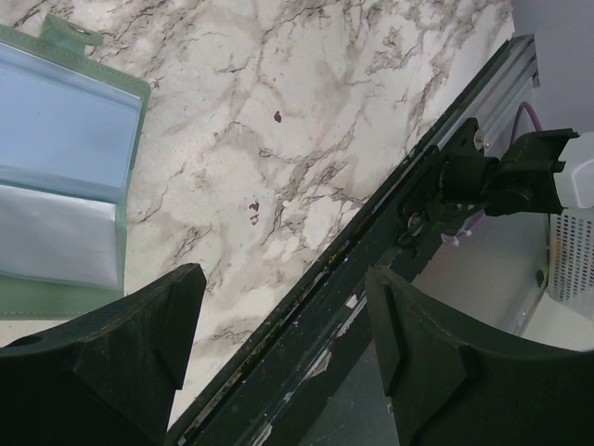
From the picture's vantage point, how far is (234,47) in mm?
277

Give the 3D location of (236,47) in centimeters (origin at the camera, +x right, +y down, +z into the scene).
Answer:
(-4.9, -13.8, 27.8)

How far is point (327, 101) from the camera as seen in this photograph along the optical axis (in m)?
0.345

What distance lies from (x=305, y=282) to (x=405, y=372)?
273mm

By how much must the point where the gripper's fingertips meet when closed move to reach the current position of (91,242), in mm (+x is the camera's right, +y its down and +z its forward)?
(-116, -10, 64)

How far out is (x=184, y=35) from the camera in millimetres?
252

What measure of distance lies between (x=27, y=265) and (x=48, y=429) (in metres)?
0.153

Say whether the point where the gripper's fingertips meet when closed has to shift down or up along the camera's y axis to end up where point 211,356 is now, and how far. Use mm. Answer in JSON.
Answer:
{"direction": "down", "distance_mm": 93}

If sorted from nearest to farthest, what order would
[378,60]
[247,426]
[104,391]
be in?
[104,391], [247,426], [378,60]

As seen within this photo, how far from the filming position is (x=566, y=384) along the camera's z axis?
0.044m

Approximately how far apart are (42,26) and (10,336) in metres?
0.184

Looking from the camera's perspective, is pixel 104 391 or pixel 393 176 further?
pixel 393 176

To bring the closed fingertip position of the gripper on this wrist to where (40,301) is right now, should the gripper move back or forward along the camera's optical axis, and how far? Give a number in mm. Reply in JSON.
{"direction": "forward", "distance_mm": 38}

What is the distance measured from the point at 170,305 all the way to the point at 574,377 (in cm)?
10.2

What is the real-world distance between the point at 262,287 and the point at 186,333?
0.208 meters

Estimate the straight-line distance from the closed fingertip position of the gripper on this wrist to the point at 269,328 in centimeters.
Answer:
21.9

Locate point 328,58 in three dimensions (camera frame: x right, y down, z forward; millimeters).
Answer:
(26, -157, 336)

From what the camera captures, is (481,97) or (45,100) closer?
(45,100)

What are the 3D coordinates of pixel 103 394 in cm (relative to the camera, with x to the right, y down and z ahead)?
(-4.1, 3.5, 7.6)

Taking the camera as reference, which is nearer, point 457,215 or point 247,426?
point 247,426

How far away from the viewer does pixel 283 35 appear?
302 mm

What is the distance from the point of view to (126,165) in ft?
0.761

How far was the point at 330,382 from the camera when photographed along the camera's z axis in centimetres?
41.9

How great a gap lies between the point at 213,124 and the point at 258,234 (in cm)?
10.1

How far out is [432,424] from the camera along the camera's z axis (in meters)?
0.080

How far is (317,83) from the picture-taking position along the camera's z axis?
0.334 m

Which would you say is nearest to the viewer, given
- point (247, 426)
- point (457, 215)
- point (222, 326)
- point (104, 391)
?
point (104, 391)
